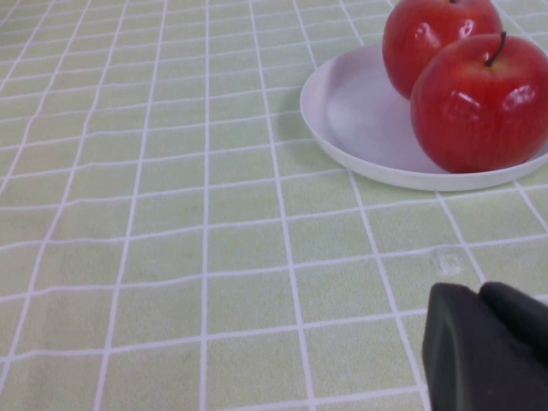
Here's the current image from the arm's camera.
From this vantage point, how far off is point (x=308, y=241) (metres)? Use a full sentence.
Point (x=308, y=241) appears at a camera distance of 0.303 metres.
Say the depth of point (x=135, y=134). Give it in metres. Use a full sentence.
The depth at point (x=135, y=134) is 0.410 metres.
Tell me the distance between the camera and point (x=398, y=367). Give it in metres. Use a full sentence.
Along the camera's viewing axis, point (x=398, y=367) is 0.237 metres out.
Please give distance of point (x=398, y=367) from point (x=223, y=181). Give it in metres. Use a full sentence.
The distance from point (x=398, y=367) to point (x=223, y=181) is 0.173 metres.
Which is nearer to the camera, would you say: point (x=223, y=181) or point (x=494, y=257)? Use a full sentence.
Looking at point (x=223, y=181) and point (x=494, y=257), what sits nearer the lens is point (x=494, y=257).
What's the distance from my viewpoint to point (x=236, y=163) (metres)? Use a full sentence.
By my estimate, point (x=236, y=163) is 0.367 metres from the camera.
Tell me the distance from the viewpoint to point (x=437, y=86). Give it in metres. Use a full sentence.
The distance between the lens and point (x=437, y=86) is 0.293 metres.
